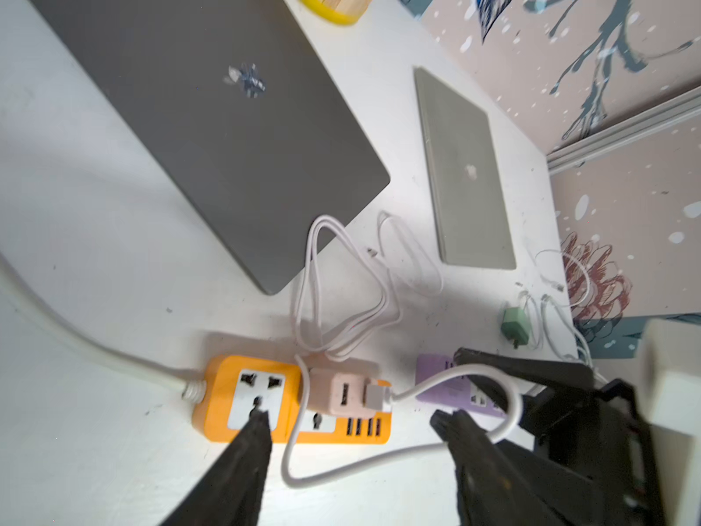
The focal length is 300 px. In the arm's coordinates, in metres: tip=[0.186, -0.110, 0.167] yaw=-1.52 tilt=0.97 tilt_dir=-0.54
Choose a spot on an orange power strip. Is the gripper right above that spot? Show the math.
Orange power strip: pixel (245, 382)
Going straight down, the gripper lands at: (231, 389)
Gap right in the picture ≈ 0.009 m
Gap up in the picture ≈ 0.004 m
Picture right, in the arm's axes = (cos(yaw), sin(yaw)) = (cos(-1.52), sin(-1.52)) = (0.051, -0.999)
Picture up, in the arm's axes = (-sin(yaw), cos(yaw)) = (0.999, 0.051)
Move = gap right × picture right + gap up × picture up = 0.009 × (0.051, -0.999) + 0.004 × (0.999, 0.051) = (0.004, -0.009) m
New position = tip + move = (0.186, -0.110) + (0.004, -0.009) = (0.190, -0.119) m
Distance to move = √(0.004² + (-0.009)²) = 0.010 m
Lined up (within 0.02 m)? 0.010 < 0.02, so yes
